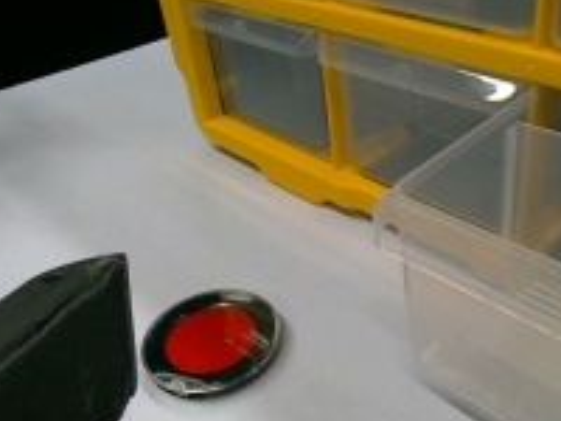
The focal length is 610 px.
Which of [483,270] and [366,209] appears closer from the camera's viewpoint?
[483,270]

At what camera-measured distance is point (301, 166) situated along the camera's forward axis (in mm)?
368

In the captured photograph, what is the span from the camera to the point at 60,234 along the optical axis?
15.28 inches

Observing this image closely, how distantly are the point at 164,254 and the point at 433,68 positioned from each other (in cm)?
18.3

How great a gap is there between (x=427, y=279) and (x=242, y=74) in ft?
0.807

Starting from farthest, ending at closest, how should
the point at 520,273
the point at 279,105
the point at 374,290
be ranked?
the point at 279,105 → the point at 374,290 → the point at 520,273

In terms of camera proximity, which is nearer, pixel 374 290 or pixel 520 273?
pixel 520 273

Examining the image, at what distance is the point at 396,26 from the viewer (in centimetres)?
26.7

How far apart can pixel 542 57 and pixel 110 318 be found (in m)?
0.191

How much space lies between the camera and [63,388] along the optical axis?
0.076 m

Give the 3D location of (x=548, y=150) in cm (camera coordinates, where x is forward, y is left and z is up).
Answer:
(21.1, -9.7, 2.2)

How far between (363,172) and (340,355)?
0.383 ft

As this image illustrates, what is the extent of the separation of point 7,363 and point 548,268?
4.79 inches

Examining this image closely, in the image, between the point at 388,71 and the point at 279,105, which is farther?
the point at 279,105

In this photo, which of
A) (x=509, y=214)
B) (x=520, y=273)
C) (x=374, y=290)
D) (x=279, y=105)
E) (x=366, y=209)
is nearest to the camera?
(x=520, y=273)

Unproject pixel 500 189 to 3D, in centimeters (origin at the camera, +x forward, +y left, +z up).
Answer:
(22.7, -8.5, 0.8)

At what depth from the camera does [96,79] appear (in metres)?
0.613

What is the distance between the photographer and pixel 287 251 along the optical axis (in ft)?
1.109

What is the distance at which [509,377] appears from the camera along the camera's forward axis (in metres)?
0.183

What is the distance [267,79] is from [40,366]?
0.323 meters

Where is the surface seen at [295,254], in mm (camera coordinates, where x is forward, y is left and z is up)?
(335, -9, -24)

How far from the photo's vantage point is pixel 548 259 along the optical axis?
14.4 cm

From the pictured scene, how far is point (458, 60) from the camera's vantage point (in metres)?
0.247
